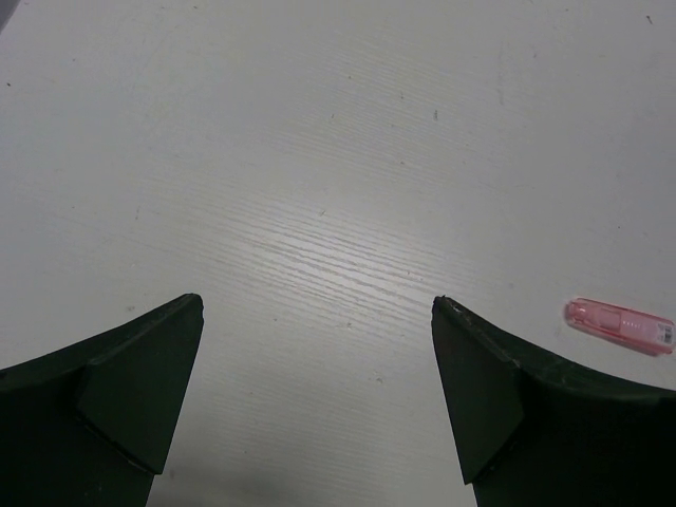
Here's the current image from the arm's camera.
camera range to point [505, 352] (cm) = 9
estimated depth of point [317, 466] (cm) = 26
farther target (point [17, 225], point [80, 475]) = point [17, 225]
point [595, 44] z distance from camera (cm) = 38
